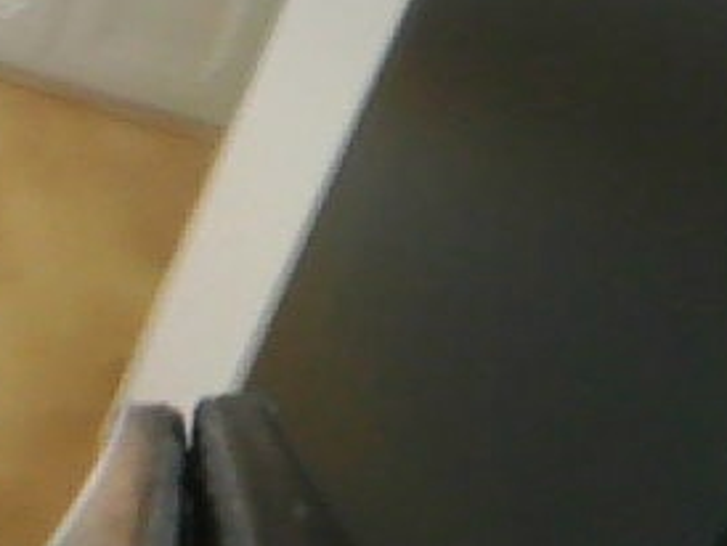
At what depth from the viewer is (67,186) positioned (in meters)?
2.476

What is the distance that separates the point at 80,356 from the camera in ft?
6.465

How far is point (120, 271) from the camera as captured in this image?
226.0 cm

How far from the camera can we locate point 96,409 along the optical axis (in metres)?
1.868

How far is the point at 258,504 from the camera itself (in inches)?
3.69

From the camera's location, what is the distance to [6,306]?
6.564ft

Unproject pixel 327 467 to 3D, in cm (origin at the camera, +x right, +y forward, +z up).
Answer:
(-2.7, 94.6, -13.7)

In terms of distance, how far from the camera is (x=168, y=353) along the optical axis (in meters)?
1.731

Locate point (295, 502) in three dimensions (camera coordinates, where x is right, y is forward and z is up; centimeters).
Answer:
(-0.5, 9.4, -1.6)

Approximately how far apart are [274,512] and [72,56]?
119.10 inches

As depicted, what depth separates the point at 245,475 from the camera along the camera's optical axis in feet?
0.324

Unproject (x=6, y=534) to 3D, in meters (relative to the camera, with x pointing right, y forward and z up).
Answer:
(-0.427, 1.570, -0.314)

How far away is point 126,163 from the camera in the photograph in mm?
2689
